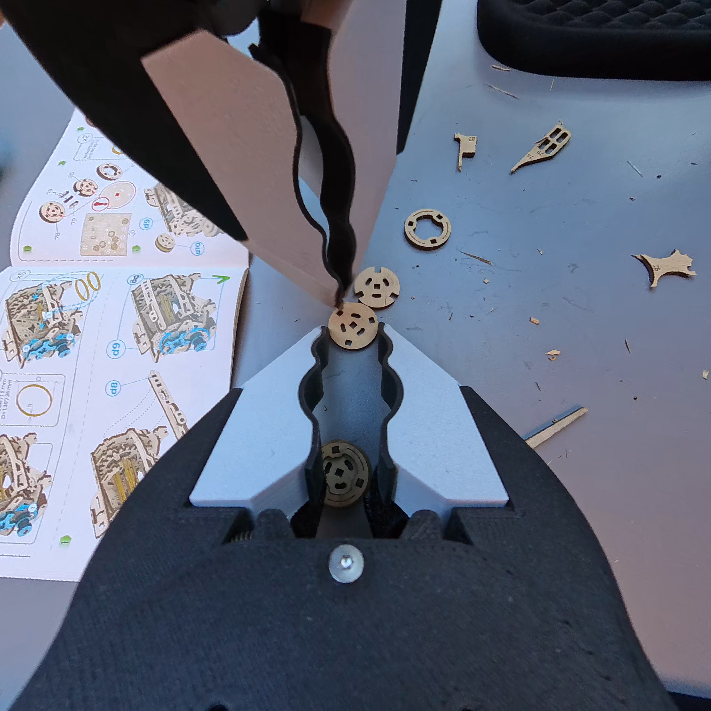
Question: how far away is pixel (364, 223) from the camera in this shot
Report lengths in centimeters. No need to be exact. Reply in plain English.
Answer: Pixel (364, 223) sits about 11 cm away.

Question: How far does the camera sit from pixel (249, 163)? Report lengths in centimeters. No need to be exact. Reply in plain English.
Answer: Estimated at 7 cm.

Question: Any idea how far pixel (249, 163) is from pixel (440, 292)? Report lengths in centimeters. No need to be exact. Reply in plain English.
Answer: About 11 cm.

Question: I need to know which of pixel (456, 344) and pixel (363, 493) is farther from the camera. Reply in plain English.
Answer: My answer is pixel (456, 344).

